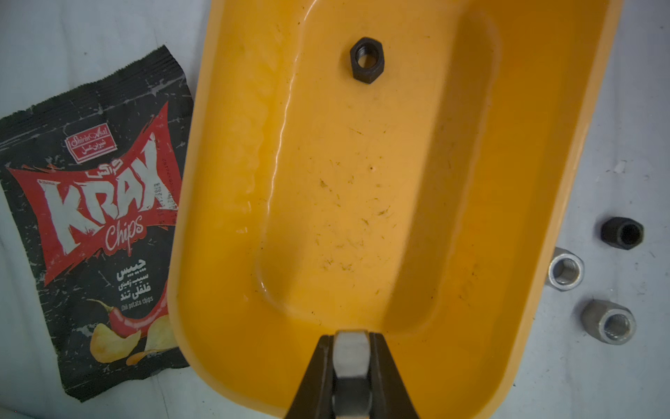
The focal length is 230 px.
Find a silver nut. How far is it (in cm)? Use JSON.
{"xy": [608, 320], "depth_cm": 16.3}
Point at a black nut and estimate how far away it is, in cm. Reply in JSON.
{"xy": [368, 47], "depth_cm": 14.7}
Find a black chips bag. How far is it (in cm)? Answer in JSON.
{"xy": [94, 149], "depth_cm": 16.2}
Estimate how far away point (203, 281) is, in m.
0.121
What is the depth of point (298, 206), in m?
0.161
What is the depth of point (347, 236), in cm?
16.3
